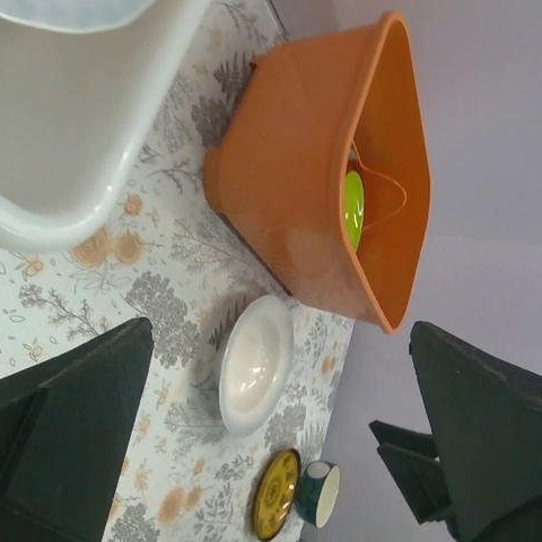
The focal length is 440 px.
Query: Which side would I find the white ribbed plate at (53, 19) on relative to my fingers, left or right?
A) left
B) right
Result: A
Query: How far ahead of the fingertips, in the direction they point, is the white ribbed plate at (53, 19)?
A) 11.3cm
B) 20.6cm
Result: A
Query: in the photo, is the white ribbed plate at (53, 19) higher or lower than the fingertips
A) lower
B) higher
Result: B
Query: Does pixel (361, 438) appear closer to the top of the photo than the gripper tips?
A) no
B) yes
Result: A
